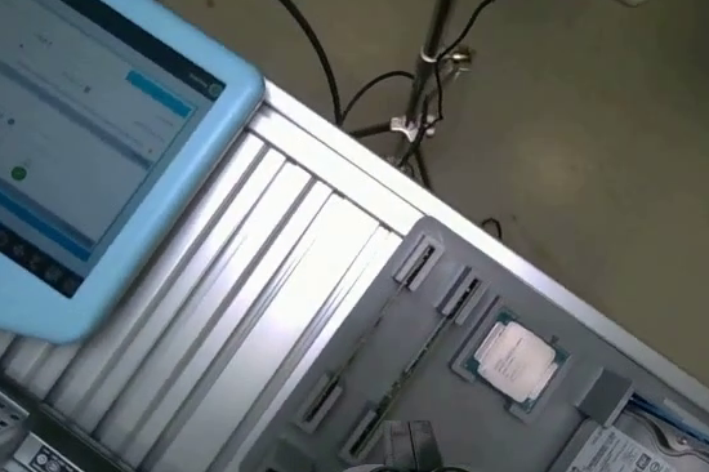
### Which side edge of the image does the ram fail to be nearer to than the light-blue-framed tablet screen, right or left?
left

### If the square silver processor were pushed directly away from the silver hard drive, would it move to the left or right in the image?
left

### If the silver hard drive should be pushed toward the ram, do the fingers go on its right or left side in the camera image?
right

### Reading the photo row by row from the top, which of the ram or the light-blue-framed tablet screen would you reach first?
the light-blue-framed tablet screen

